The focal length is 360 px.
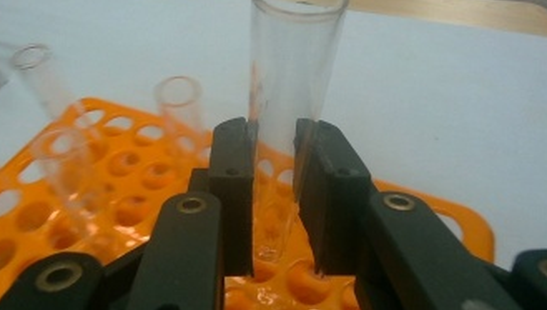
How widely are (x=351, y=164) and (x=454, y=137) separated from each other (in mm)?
205

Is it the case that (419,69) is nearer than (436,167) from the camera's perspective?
No

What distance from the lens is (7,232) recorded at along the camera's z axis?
0.533 ft

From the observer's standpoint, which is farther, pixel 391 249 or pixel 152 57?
pixel 152 57

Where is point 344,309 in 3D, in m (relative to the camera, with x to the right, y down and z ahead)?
(0.027, 0.058, 0.139)

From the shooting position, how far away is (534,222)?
21.4cm

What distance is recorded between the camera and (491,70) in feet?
0.991

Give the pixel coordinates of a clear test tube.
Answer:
(293,52)

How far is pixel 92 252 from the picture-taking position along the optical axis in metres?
0.156

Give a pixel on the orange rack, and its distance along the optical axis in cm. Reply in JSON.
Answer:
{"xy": [4, 235], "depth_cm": 16.2}

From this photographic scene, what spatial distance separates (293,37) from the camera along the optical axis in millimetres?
63

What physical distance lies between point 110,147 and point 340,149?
5.98 inches

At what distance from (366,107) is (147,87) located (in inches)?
7.20

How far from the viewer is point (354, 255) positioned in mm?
84

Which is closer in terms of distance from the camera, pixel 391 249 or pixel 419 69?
pixel 391 249

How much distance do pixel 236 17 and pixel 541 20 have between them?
0.308 meters

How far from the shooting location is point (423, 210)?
74 mm

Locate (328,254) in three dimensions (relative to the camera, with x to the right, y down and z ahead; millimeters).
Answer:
(12, 22, 83)

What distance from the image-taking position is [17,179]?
0.183 m
